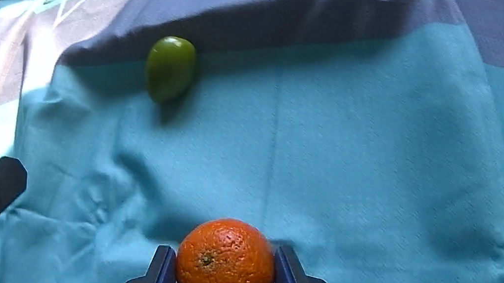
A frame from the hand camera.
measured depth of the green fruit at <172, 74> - 0.185 m.
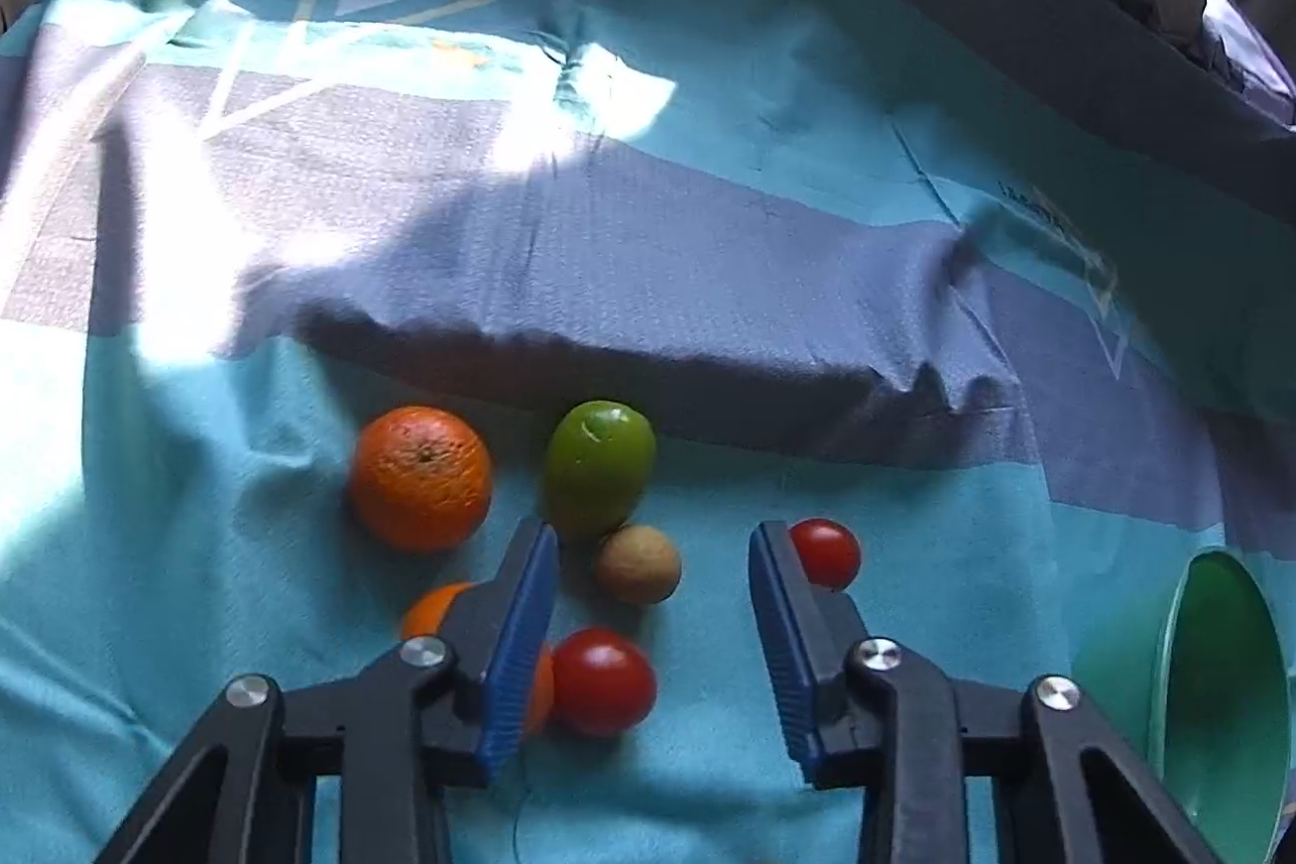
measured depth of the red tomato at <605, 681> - 0.149 m.
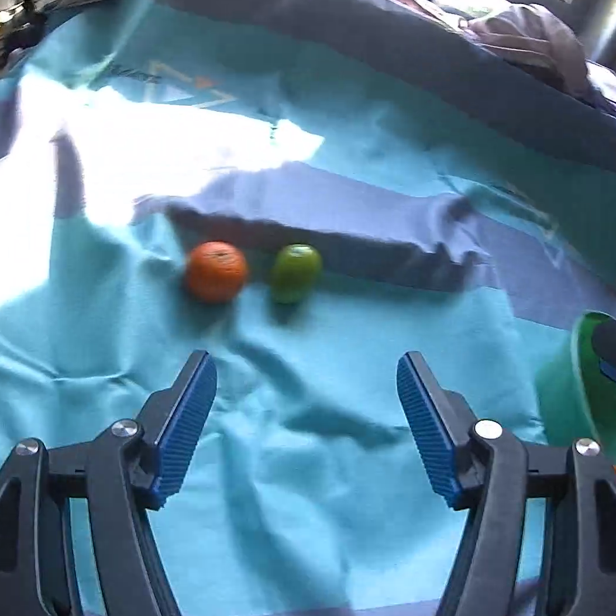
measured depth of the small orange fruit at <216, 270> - 0.223 m.
